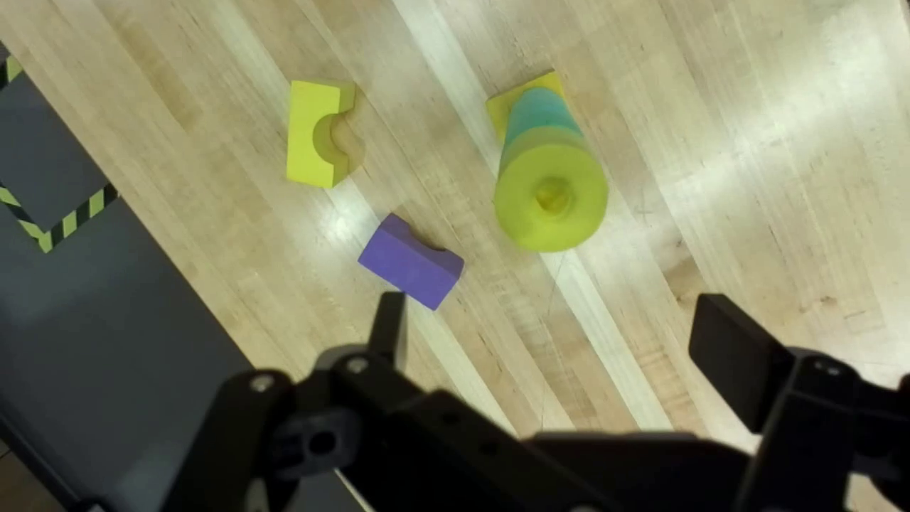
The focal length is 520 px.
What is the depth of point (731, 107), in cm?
37.2
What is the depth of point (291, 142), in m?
0.391
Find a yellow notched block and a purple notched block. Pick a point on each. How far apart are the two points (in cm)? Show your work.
Yellow notched block: at (320, 98), depth ≈ 37.6 cm
Purple notched block: at (421, 269), depth ≈ 41.2 cm
Gap across the image ≈ 14.2 cm
Depth gap = 41.2 − 37.6 = 3.6 cm
Distance = √(gap across the image² + depth gap²) = √(14.2² + 3.6²) = 14.6 cm
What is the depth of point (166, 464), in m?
2.069
